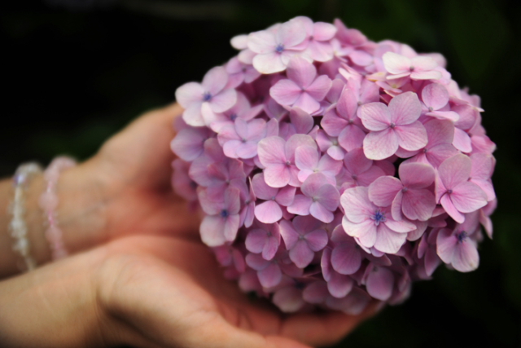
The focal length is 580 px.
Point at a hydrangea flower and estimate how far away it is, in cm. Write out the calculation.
Position in the image: (334, 165)
Edge pixels: (175, 124), (492, 209)
Size in pixels = √((492 − 175)² + (209 − 124)²) = 328 px
Physical size ≈ 14.2 cm
Distance from the camera = focal length × physical size / size in pixels = 580 × 14.2 / 328 = 25.1 cm
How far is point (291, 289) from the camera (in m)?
0.27
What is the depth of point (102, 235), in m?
0.33
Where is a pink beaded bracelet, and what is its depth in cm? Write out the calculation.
Position in the image: (52, 205)
Edge pixels: (53, 259), (54, 158)
Size in pixels = √((54 − 53)² + (259 − 158)²) = 101 px
Physical size ≈ 5.6 cm
Distance from the camera = focal length × physical size / size in pixels = 580 × 5.6 / 101 = 32.2 cm
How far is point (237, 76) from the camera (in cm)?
27.2
